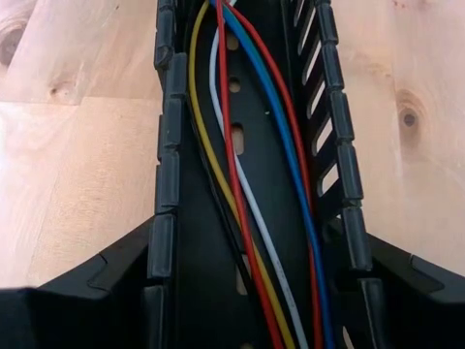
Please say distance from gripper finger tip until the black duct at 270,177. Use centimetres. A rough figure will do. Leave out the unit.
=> 2
